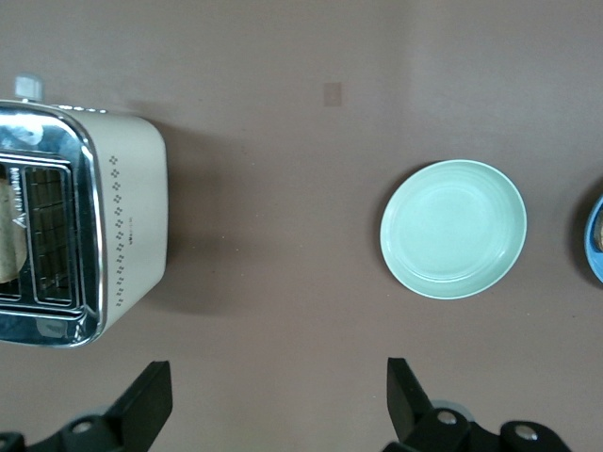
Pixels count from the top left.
(1) The smooth green plate at pixel (455, 220) is the target. Which way does the toaster at pixel (85, 169) have to move in the image to reach it, right or left? Format: JSON
Solution: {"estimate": "right"}
(2) Does sliding the smooth green plate at pixel (455, 220) across to the toaster at pixel (85, 169) bring it closer to the camera or take it farther from the camera? Format: JSON
Solution: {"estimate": "closer"}
(3) Considering only down and up in the image, which one backs the gripper off from the toaster at pixel (85, 169)? Format: JSON
Solution: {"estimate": "down"}
